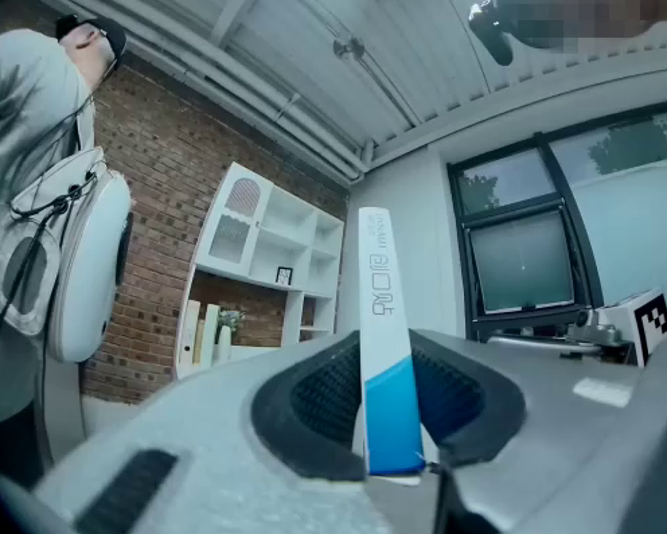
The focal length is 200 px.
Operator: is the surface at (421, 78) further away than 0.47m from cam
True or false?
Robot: True
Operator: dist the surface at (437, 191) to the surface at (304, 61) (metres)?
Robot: They're about 1.56m apart.
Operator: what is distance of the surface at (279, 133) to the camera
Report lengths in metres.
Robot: 1.55m, roughly.
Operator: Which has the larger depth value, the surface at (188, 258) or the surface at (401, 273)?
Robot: The surface at (401, 273) is deeper.
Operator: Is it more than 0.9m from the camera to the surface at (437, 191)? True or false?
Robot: True
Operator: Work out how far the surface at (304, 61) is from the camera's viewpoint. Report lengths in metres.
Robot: Roughly 1.16m from the viewpoint.
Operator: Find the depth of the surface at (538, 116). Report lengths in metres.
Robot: Somewhere near 0.84m.
